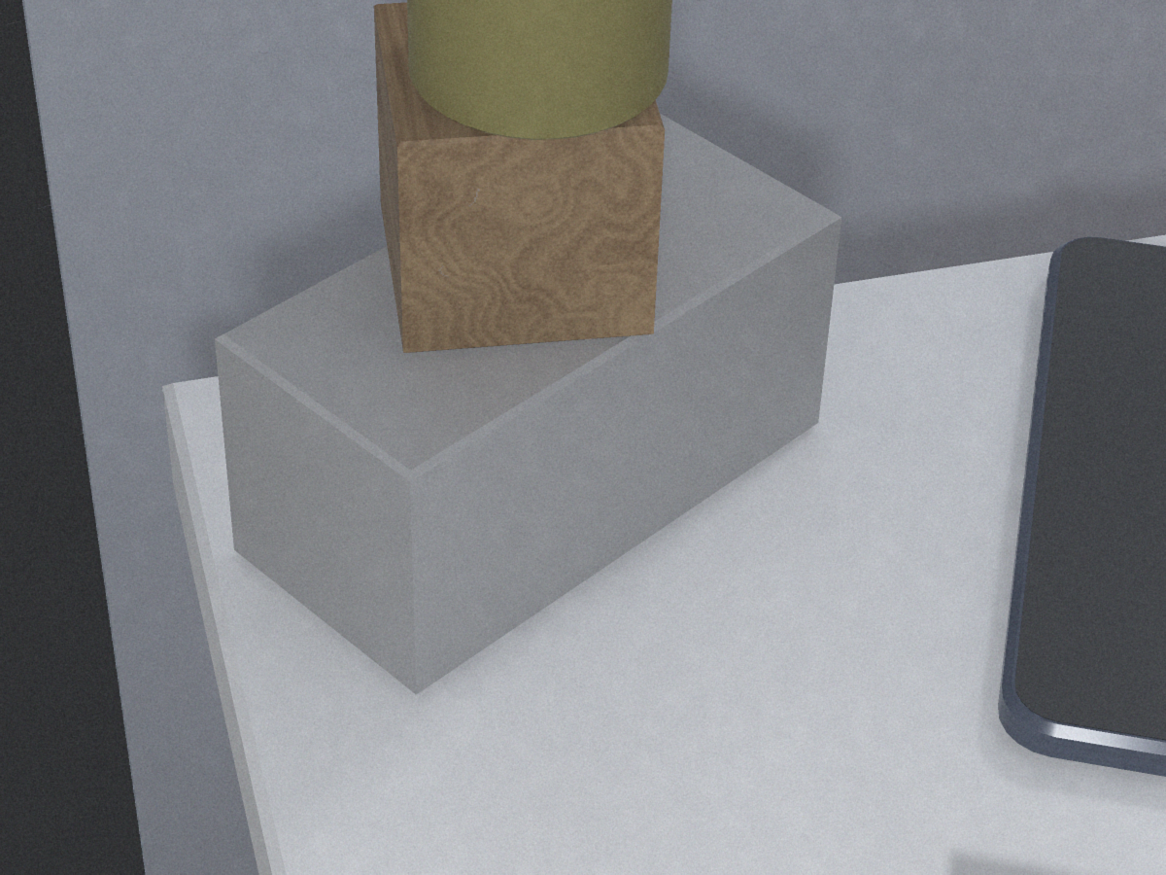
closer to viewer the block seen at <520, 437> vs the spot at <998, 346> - the block seen at <520, 437>
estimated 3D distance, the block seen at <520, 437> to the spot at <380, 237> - 35.1 centimeters
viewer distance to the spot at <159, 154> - 71.3 centimeters
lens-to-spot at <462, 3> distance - 37.7 centimeters
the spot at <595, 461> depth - 43.1 centimeters
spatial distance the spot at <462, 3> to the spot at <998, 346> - 16.9 centimeters
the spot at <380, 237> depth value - 75.3 centimeters
